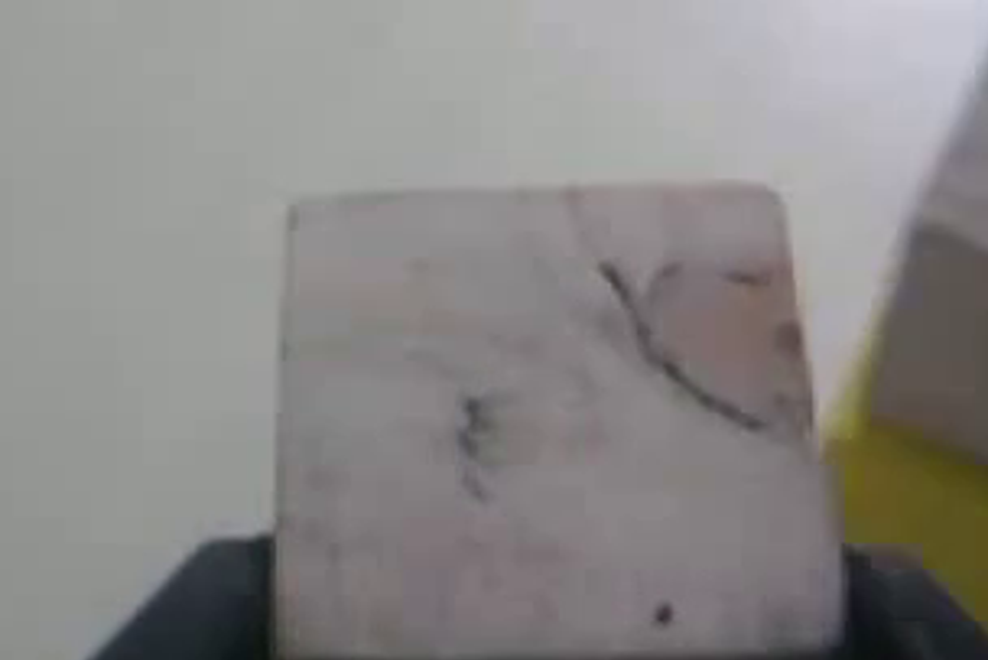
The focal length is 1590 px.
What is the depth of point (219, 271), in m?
0.451
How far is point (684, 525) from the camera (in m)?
0.109
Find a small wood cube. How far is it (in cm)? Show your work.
Pixel: (563, 538)
Endpoints: (277, 502), (829, 489)
Apparent size = √((829 − 277)² + (502 − 489)²) = 552 px
True size ≈ 3.8 cm
Distance from the camera = focal length × true size / apparent size = 1590 × 3.8 / 552 = 10.9 cm
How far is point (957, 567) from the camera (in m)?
0.259
